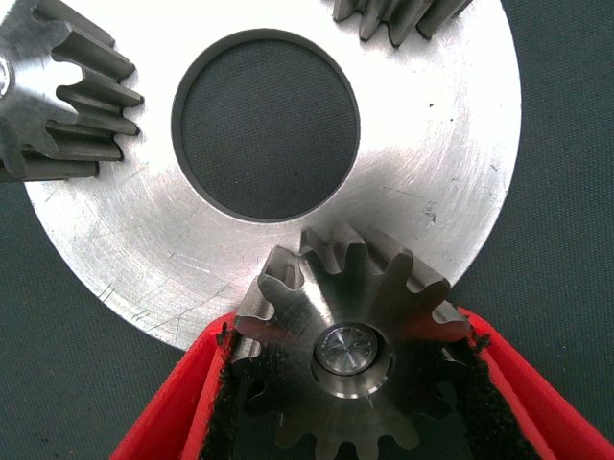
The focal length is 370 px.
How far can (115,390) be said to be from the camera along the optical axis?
0.115m

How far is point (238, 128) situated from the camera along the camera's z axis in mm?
106

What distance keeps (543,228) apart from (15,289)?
162 millimetres

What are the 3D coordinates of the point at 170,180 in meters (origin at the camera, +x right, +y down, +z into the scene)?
(-0.039, -0.012, 0.102)

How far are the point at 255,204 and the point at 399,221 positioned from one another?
0.042 m

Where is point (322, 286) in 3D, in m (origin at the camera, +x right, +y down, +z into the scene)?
(0.002, 0.012, 0.071)

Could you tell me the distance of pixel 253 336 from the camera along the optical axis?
2.87 inches

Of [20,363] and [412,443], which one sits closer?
[412,443]

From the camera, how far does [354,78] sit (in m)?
0.099

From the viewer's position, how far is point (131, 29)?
9.5 cm

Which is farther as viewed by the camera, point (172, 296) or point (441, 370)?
point (172, 296)

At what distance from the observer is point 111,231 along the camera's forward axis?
0.337 feet

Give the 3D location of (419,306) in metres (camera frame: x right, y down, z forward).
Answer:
(0.021, 0.016, 0.072)

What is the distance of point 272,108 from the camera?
0.105m

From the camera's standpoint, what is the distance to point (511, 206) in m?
0.111

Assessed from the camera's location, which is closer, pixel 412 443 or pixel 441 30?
pixel 412 443

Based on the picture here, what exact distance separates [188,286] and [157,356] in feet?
0.089

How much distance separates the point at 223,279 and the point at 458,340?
6.4 centimetres

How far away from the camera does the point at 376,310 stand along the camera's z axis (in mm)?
72

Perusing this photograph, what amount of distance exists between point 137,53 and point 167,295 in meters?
0.067

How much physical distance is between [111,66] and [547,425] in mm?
119
